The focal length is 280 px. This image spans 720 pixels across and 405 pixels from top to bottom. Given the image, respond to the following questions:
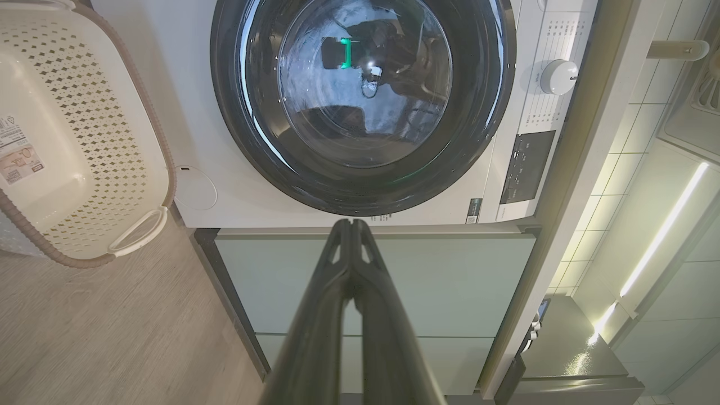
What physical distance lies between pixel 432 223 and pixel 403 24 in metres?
0.39

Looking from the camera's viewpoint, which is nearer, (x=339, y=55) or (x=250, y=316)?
(x=339, y=55)

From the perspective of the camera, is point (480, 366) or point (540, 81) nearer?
point (540, 81)

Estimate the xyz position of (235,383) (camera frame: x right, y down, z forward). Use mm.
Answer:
(-440, 685, 979)

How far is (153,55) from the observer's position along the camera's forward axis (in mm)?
474

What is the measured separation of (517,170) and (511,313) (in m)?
0.48

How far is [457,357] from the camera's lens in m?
0.92

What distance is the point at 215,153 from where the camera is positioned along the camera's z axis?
561mm

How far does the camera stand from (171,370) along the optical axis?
663 millimetres

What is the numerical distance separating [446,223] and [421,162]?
0.554ft

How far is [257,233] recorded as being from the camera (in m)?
0.68

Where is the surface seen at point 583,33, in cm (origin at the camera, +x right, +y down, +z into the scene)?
(35.9, -25.5, 41.6)

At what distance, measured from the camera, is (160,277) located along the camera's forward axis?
0.63 m

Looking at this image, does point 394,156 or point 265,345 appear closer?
point 394,156

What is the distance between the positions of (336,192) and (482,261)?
1.355 feet

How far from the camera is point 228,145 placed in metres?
0.55

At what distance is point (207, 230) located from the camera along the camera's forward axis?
2.370 ft

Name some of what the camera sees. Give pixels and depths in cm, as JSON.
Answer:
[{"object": "cream perforated basket", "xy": [85, 112], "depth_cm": 41.5}, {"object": "white washing machine", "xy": [185, 112], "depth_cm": 52.3}]
